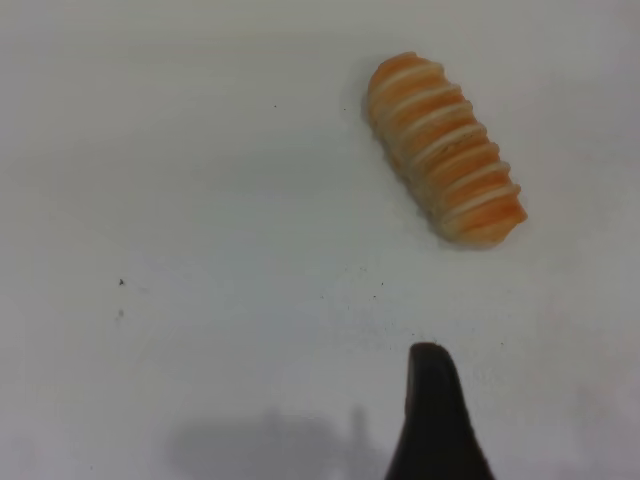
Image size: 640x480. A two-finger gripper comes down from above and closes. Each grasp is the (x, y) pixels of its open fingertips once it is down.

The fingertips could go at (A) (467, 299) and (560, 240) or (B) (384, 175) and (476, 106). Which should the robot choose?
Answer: B

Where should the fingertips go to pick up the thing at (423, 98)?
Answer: [[377, 163], [490, 134]]

